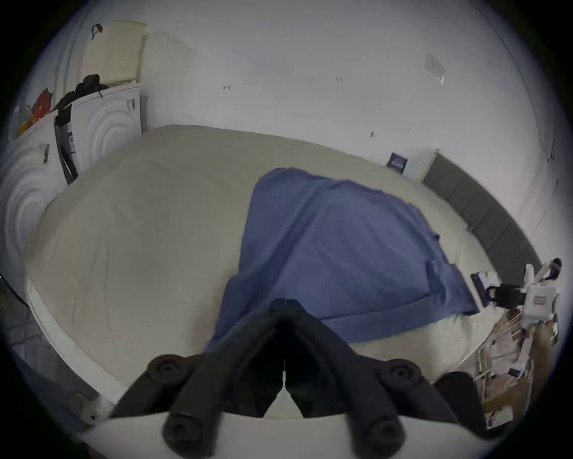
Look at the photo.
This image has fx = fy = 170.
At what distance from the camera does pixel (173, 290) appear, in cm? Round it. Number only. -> 19
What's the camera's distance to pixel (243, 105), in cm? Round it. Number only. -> 82
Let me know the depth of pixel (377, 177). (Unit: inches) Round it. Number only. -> 29
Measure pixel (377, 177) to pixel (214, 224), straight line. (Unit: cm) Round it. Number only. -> 78
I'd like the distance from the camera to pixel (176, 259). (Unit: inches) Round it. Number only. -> 9
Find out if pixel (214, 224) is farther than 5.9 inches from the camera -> Yes
